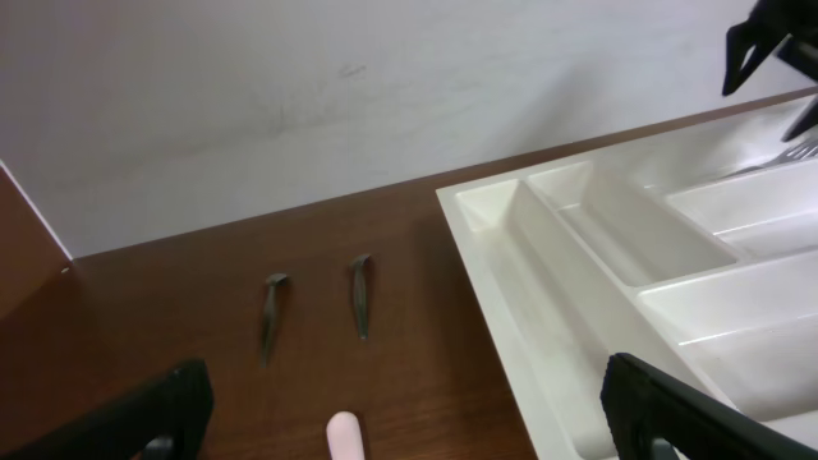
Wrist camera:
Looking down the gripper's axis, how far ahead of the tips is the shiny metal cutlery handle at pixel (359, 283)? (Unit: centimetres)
28.8 centimetres

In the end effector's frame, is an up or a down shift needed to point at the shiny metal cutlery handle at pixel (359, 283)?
Down

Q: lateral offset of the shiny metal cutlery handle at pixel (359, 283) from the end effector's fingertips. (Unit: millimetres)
Left 52 millimetres

